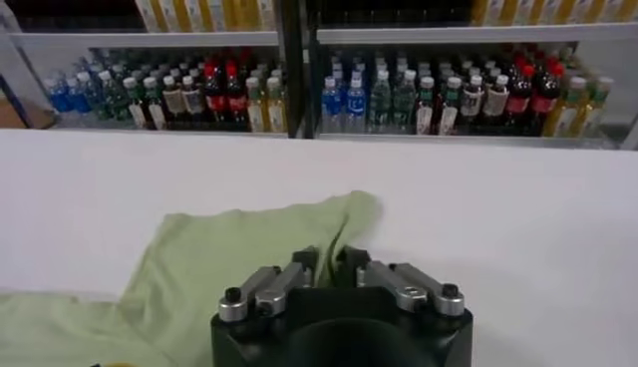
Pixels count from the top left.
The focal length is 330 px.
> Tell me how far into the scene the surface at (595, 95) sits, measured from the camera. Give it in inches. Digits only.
37.1
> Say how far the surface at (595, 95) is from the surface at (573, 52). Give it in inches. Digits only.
6.1
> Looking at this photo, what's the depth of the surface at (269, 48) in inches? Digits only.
45.9
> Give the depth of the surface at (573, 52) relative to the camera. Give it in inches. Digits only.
39.0
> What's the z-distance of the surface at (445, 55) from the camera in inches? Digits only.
41.9
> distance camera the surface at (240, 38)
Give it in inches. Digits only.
37.1
